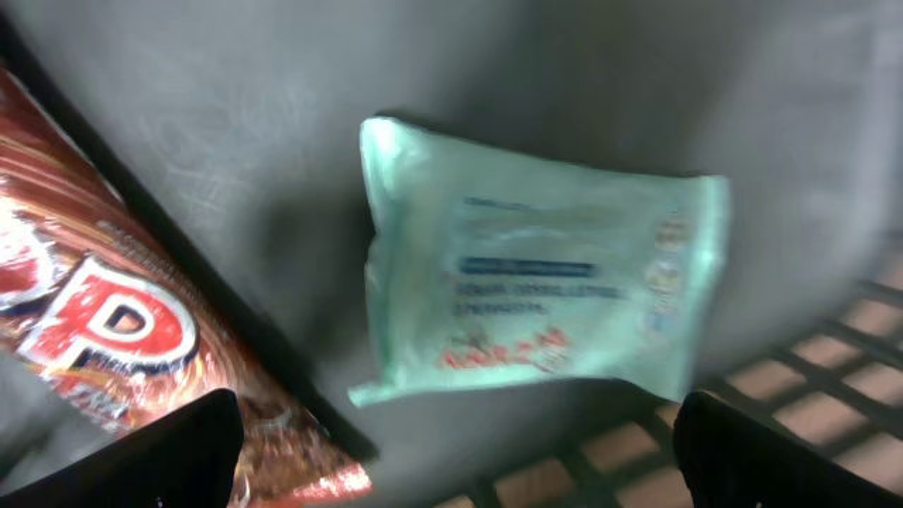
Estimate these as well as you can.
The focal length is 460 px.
Tell me how far into the scene the pale green packet sits, measured from the camera. I need it in cm.

About 14.2 centimetres

What's the sideways correction so the jaws line up with the red snack wrapper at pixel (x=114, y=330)? I need it in cm.

8.2 centimetres to the left

In the wrist-mounted camera's picture, how far above or below the tool's aim does the pale green packet appear? I need it in cm.

0.6 centimetres up

